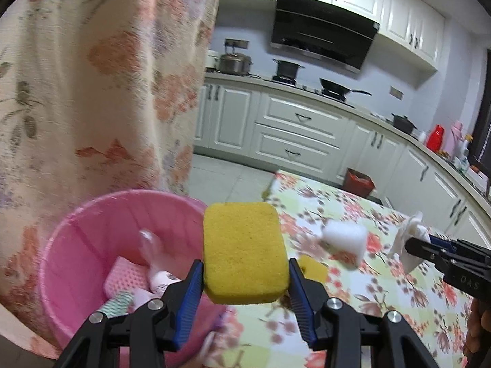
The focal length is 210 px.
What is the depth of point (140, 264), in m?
0.333
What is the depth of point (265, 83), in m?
1.374
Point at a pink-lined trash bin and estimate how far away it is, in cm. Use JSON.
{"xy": [81, 252], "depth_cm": 23.8}
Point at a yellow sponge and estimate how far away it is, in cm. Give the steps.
Location: (245, 258)
Endpoints: (203, 253), (286, 252)
Apparent span = sqrt((286 - 203)^2 + (253 - 252)^2) = 83 px
True span ≈ 4.7 cm
Depth = focal length * true span / apparent span = 210 * 4.7 / 83 = 11.9 cm
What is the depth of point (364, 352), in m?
0.211
